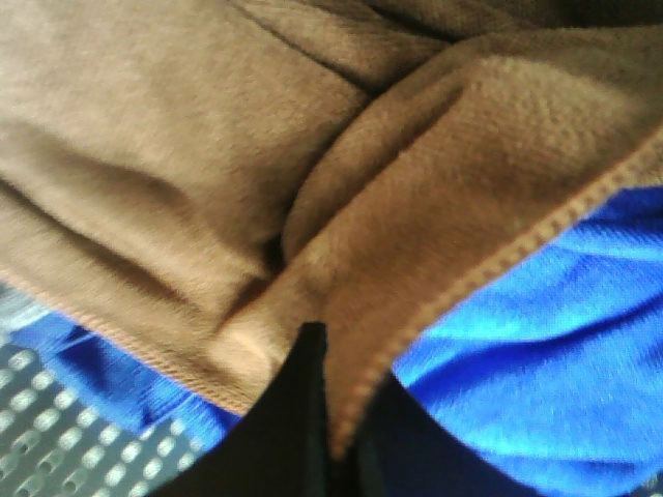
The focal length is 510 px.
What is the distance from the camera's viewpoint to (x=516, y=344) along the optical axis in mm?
168

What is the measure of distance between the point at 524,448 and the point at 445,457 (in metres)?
0.11

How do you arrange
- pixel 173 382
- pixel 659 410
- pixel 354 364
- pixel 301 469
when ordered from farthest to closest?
1. pixel 173 382
2. pixel 659 410
3. pixel 354 364
4. pixel 301 469

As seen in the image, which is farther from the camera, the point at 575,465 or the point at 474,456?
the point at 575,465

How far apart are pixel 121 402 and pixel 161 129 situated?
0.12 meters

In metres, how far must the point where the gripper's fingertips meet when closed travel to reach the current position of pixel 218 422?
0.11

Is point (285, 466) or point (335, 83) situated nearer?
point (285, 466)

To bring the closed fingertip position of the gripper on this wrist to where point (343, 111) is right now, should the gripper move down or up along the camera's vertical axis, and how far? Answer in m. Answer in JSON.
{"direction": "up", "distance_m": 0.061}

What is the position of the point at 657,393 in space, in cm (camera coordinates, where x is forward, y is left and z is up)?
(15.2, -9.7, -5.0)

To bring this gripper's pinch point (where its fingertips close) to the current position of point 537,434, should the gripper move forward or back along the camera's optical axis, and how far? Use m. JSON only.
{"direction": "forward", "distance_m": 0.041}

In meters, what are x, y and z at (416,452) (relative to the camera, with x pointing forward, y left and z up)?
(0.069, -0.012, -0.030)

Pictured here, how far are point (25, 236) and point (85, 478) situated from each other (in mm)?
86

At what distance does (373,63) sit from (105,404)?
0.15 meters

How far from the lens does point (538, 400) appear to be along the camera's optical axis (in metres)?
0.16

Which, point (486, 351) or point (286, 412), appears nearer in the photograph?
point (286, 412)

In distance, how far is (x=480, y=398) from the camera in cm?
16.7

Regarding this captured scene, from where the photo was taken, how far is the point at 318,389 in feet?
0.29

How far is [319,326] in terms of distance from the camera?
0.11m

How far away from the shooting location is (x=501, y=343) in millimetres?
170

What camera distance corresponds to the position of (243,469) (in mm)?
64

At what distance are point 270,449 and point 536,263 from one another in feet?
0.36

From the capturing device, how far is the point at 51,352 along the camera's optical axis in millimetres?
183

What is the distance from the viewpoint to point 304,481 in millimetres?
61

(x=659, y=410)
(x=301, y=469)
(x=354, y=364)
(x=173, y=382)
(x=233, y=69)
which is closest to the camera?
(x=301, y=469)

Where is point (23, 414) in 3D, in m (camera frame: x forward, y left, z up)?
(0.169, 0.101, -0.062)

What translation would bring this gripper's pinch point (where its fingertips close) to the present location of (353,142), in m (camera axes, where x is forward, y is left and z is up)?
(0.002, -0.006, 0.052)

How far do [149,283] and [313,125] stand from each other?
0.226ft
